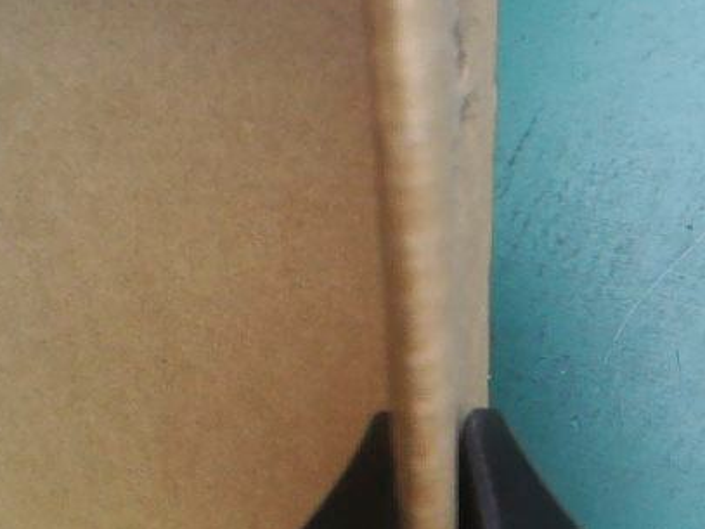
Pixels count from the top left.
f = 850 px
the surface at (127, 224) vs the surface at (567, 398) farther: The surface at (567, 398).
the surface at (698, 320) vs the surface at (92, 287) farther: The surface at (698, 320).
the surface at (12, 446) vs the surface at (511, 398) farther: The surface at (511, 398).
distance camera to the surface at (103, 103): 17.0 centimetres.
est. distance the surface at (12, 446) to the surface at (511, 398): 20.7 centimetres.
